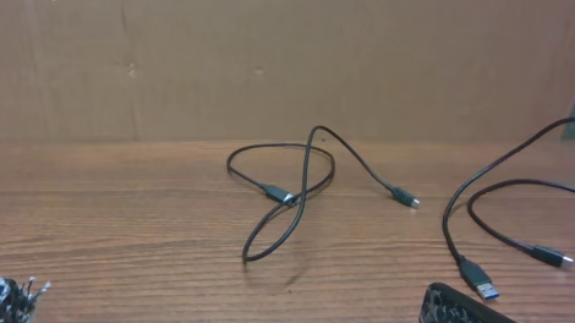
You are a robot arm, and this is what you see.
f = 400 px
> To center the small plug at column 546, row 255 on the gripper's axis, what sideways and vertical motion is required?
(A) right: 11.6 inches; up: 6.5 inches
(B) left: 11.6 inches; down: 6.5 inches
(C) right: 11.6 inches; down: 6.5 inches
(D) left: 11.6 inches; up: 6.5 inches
C
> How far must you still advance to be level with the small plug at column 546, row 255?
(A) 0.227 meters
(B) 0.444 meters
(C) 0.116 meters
A
